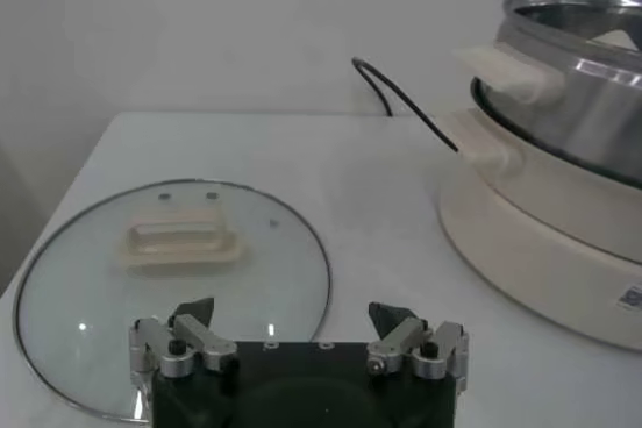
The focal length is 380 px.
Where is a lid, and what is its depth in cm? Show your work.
Position in the image: (183, 241)
Edge pixels: (24, 355), (307, 223)
Span in the image = √((307 − 24)² + (355 − 223)²) = 312 px
Physical span ≈ 28.2 cm
Depth = focal length × physical span / span in the image = 380 × 28.2 / 312 = 34.3 cm
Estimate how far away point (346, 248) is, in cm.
40.5
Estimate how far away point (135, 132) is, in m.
0.570
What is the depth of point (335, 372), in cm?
14.3
